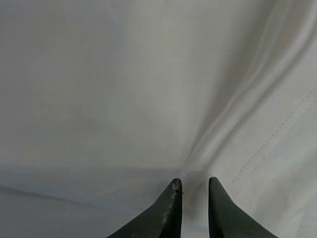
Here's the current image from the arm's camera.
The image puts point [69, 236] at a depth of 0.160 m.
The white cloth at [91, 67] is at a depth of 0.137 m.
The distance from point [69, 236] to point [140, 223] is 0.080 m.
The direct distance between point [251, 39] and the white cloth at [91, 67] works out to 0.068 m.
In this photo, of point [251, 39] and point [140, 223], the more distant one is point [251, 39].
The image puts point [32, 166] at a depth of 0.146 m.
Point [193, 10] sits 0.135 m from the camera.
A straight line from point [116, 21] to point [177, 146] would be 0.059 m long.
